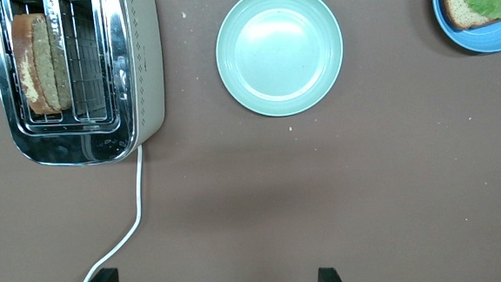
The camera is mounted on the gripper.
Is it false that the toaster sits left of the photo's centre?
No.

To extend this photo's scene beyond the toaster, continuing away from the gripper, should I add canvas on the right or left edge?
Left.

